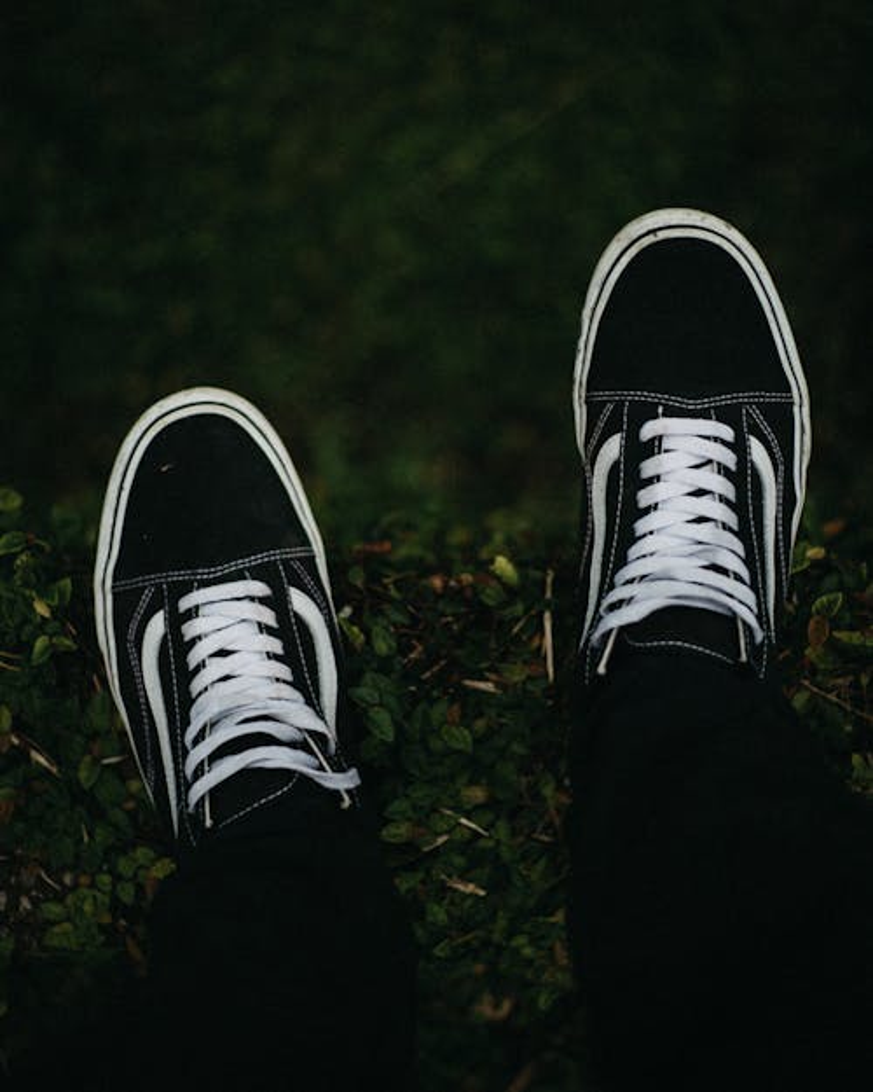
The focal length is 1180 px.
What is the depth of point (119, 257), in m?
0.63
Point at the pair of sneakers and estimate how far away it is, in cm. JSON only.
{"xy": [639, 572], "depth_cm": 50.9}
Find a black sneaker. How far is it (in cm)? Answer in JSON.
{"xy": [687, 446], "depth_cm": 53.2}
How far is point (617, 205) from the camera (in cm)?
61.9
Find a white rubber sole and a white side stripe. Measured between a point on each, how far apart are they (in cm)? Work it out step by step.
White rubber sole: at (126, 477), depth ≈ 55.6 cm
White side stripe: at (159, 704), depth ≈ 52.5 cm
Gap across the image ≈ 10.5 cm
Depth gap = 55.6 - 52.5 = 3.1 cm
Distance = √(gap across the image² + depth gap²) = √(10.5² + 3.1²) = 10.9 cm
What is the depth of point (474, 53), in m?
0.63
